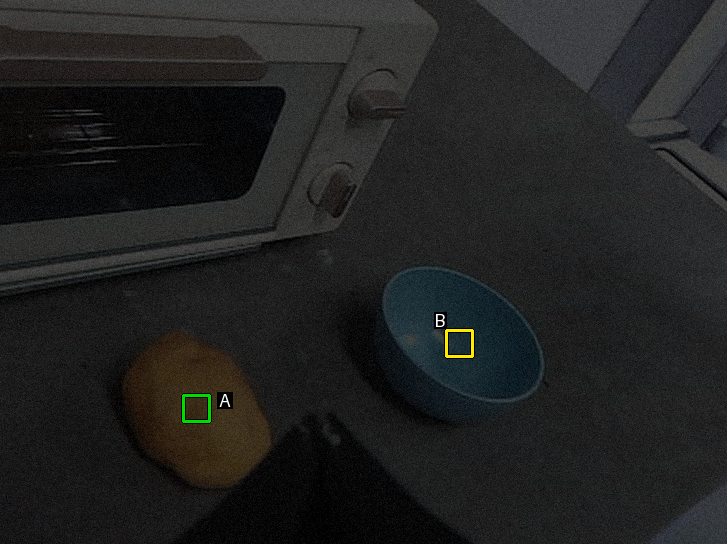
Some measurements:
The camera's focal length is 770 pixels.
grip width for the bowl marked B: 0.116 m.
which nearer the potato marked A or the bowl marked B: The potato.
